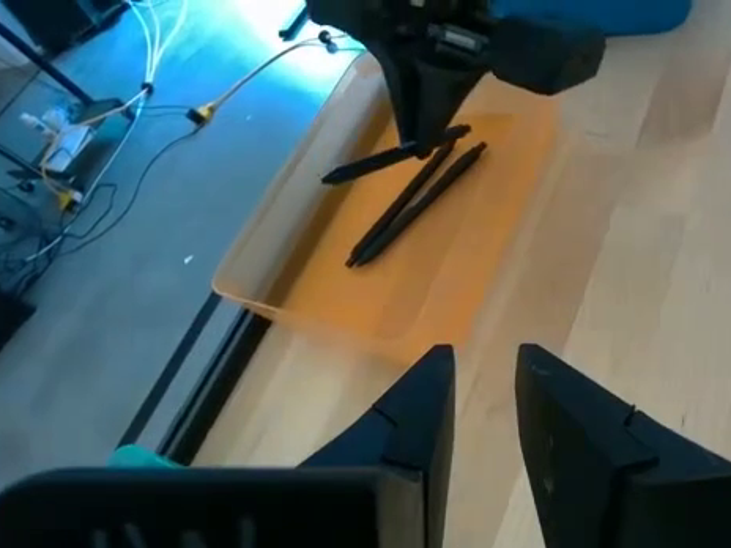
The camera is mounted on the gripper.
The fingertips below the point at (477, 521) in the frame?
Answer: No.
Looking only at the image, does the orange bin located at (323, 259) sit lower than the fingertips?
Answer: No.
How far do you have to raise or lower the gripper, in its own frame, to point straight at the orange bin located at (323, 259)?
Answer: Down 0.070 meters.
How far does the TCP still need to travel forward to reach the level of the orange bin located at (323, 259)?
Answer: 0.323 meters.
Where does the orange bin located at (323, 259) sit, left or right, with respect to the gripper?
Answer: left
